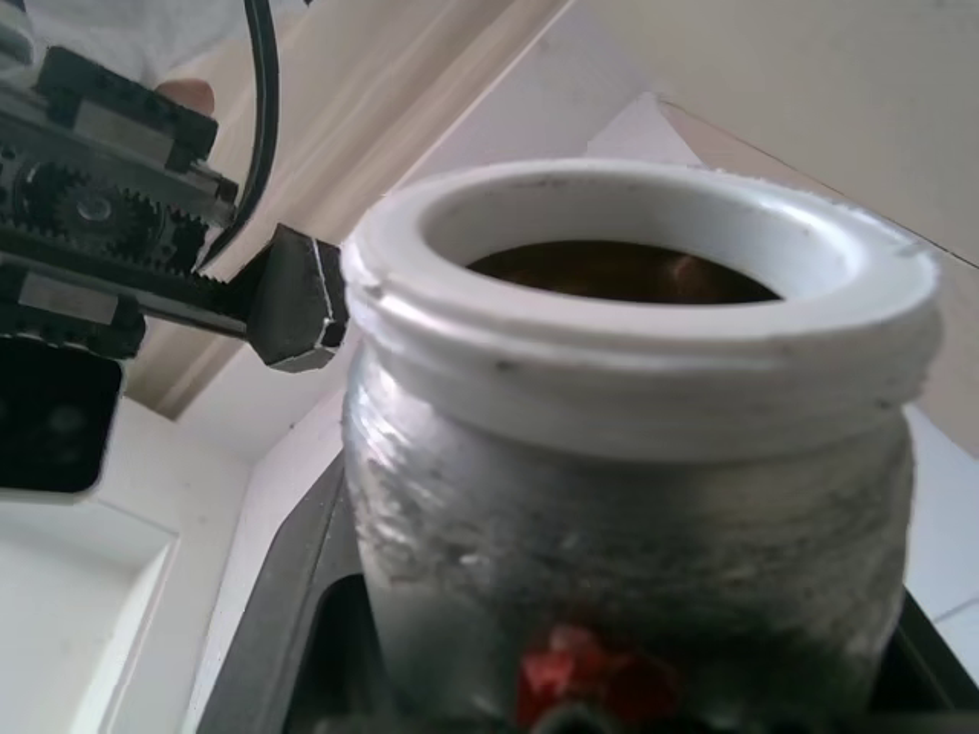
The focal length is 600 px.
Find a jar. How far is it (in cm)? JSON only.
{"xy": [670, 480], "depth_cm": 5.0}
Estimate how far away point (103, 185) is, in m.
0.138
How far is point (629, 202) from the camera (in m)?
0.063
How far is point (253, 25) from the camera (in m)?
0.160
